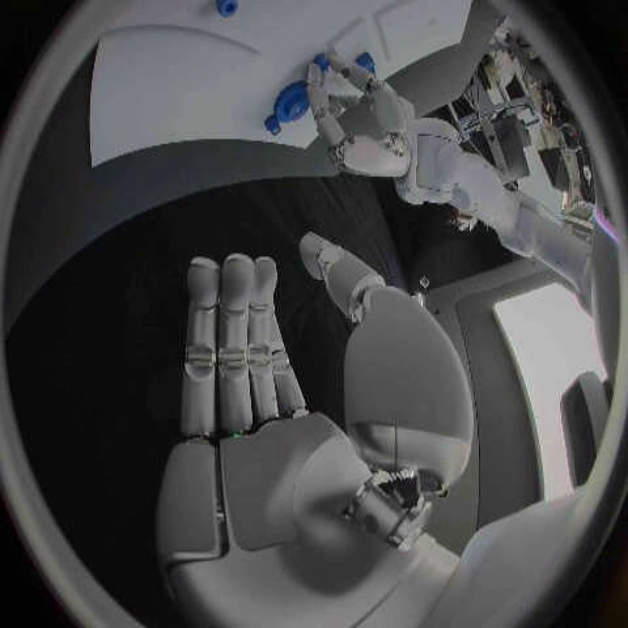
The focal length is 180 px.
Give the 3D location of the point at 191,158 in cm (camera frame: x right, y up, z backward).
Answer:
(-16.2, 17.1, -17.5)

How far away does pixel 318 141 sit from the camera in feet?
1.18

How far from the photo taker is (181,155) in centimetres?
15.6

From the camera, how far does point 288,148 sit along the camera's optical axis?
318 millimetres

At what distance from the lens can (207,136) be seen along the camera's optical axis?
6.30 inches

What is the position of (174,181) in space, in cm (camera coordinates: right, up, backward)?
(-19.7, 15.5, -18.5)

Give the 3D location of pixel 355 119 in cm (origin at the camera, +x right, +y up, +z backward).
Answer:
(11.4, 38.4, -32.7)

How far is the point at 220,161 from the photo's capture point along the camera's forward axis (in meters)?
0.22

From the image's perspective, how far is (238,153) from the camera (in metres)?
0.24

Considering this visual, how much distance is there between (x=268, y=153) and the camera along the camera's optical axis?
0.29 metres

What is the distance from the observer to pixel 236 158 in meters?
0.25

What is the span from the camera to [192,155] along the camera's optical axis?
17.1 centimetres
